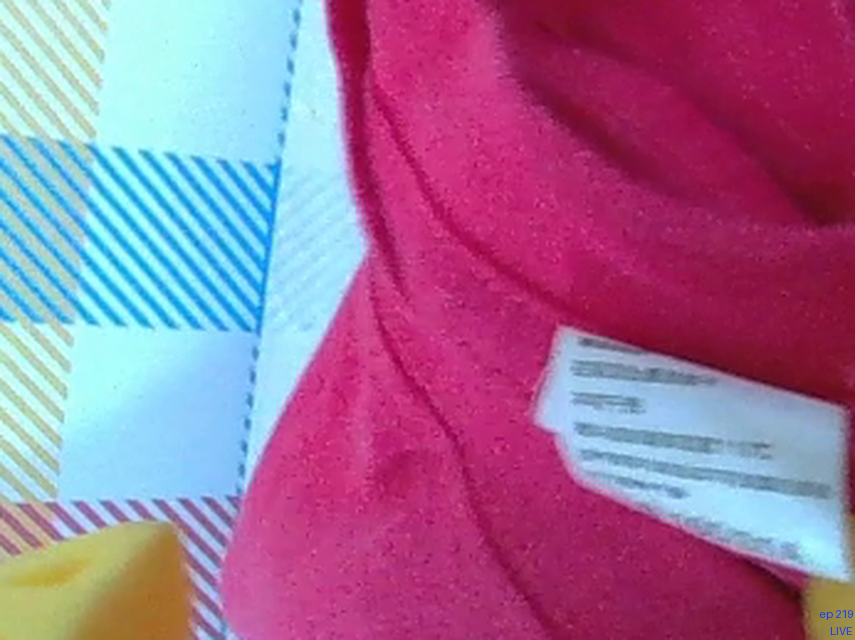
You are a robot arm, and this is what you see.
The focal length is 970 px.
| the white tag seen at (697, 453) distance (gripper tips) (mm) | 25 |
